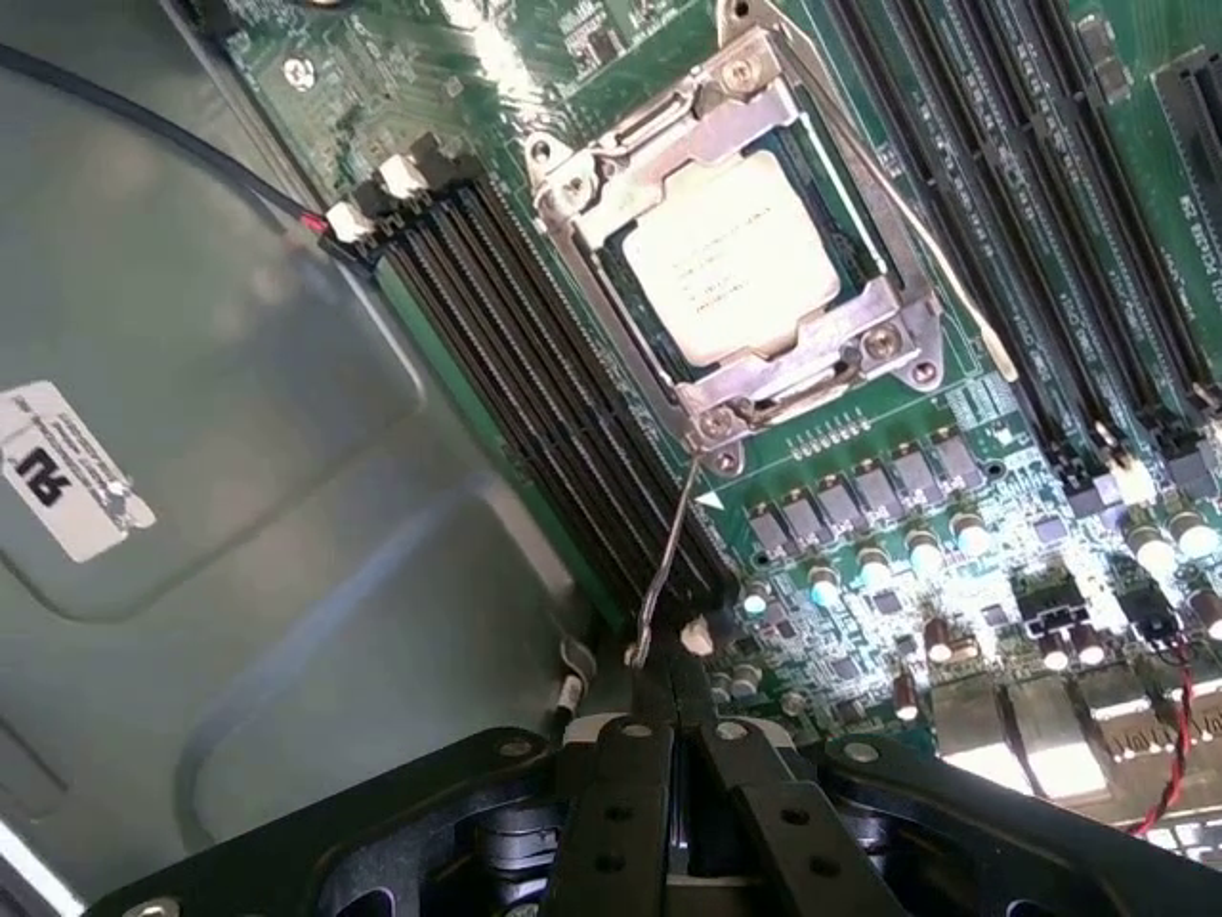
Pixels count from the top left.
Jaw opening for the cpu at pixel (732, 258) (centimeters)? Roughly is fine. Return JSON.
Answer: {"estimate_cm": 4}
